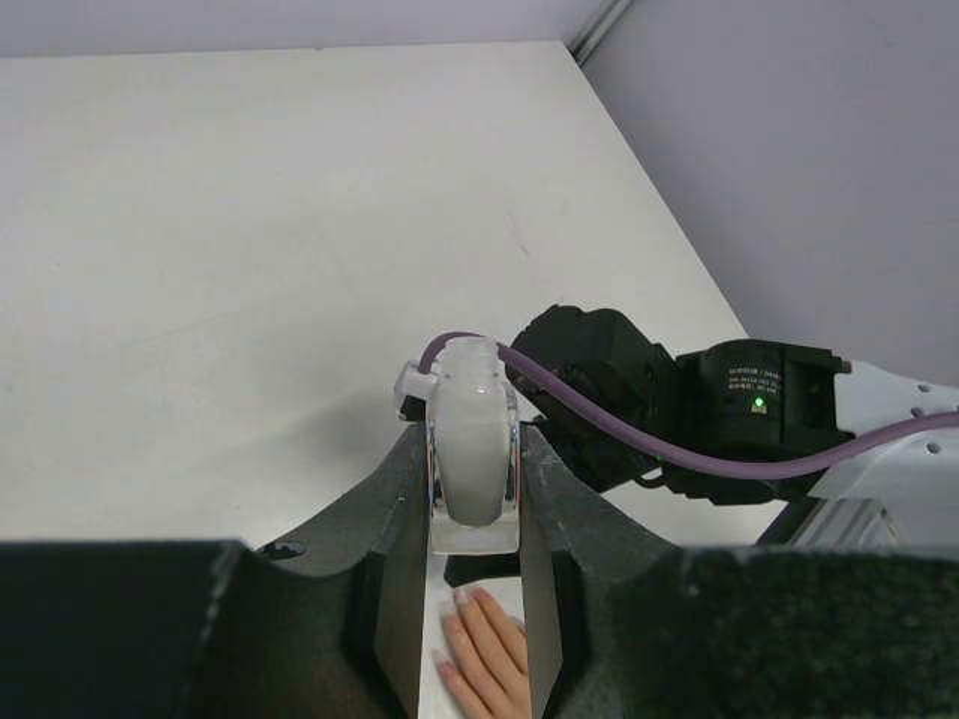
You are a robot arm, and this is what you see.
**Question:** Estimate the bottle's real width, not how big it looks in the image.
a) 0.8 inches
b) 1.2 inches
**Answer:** a) 0.8 inches

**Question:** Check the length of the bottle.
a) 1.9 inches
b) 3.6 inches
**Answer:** a) 1.9 inches

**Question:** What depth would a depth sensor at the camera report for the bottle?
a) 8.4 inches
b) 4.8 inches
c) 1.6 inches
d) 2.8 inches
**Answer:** b) 4.8 inches

